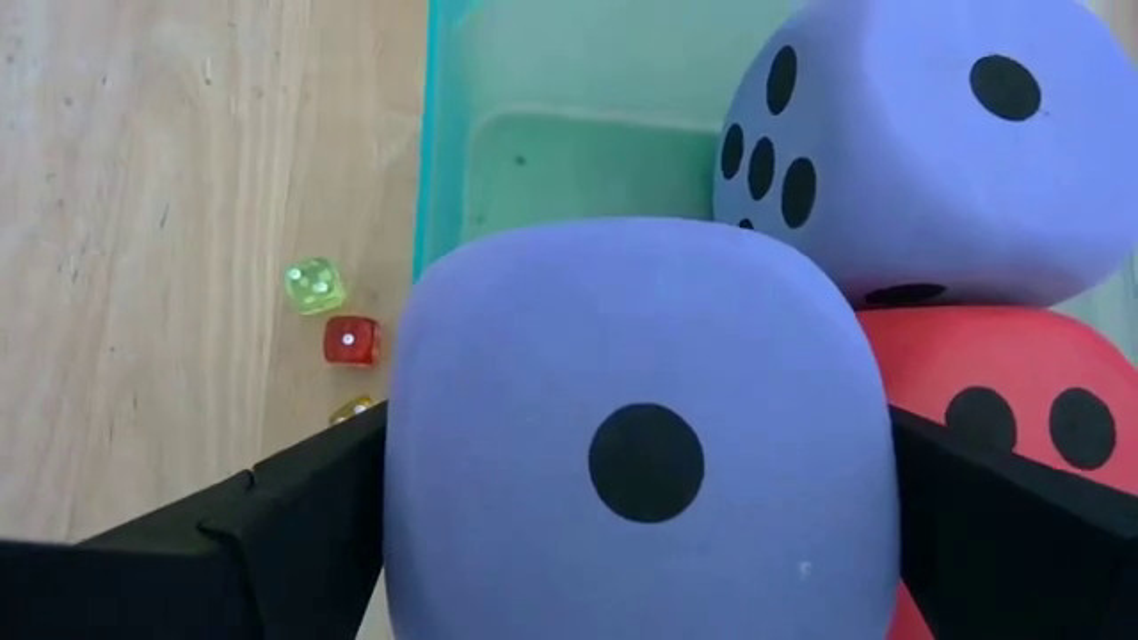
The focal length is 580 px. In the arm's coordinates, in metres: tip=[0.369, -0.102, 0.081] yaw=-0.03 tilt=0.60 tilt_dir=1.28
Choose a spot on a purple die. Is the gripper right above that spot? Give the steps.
Purple die: at (642, 443)
Spot straight below the gripper: (629, 422)
Error right in the image ≈ -0.007 m (measured in the arm's xy plane; from this camera angle, the point appears right of the landing spot)
Error up in the image ≈ -0.005 m
Image right, in the arm's axes = (cos(yaw), sin(yaw)) = (cos(-0.03), sin(-0.03)) = (1.000, -0.030)
Image up, in the arm's axes = (-sin(yaw), cos(yaw)) = (0.030, 1.000)
Move = error right × image right + error up × image up = -0.007 × (1.000, -0.030) + (-0.005) × (0.030, 1.000) = (-0.007, -0.005) m
New position = tip + move = (0.369, -0.102) + (-0.007, -0.005) = (0.362, -0.107) m
Length of the move = √((-0.007)² + (-0.005)²) = 0.009 m
Lined up (within 0.02 m)? 0.009 < 0.02, so yes
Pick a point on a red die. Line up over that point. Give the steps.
Red die: at (996, 409)
Spot straight below the gripper: (629, 422)
Error right in the image ≈ 0.078 m
Error up in the image ≈ 0.003 m
Image right, in the arm's axes = (cos(yaw), sin(yaw)) = (cos(-0.03), sin(-0.03)) = (1.000, -0.030)
Image up, in the arm's axes = (-sin(yaw), cos(yaw)) = (0.030, 1.000)
Move = error right × image right + error up × image up = 0.078 × (1.000, -0.030) + 0.003 × (0.030, 1.000) = (0.078, 0.001) m
New position = tip + move = (0.369, -0.102) + (0.078, 0.001) = (0.447, -0.101) m
Length of the move = √(0.078² + 0.001²) = 0.078 m
Lined up before the move (within 0.02 m)? 0.078 ≥ 0.02, so no
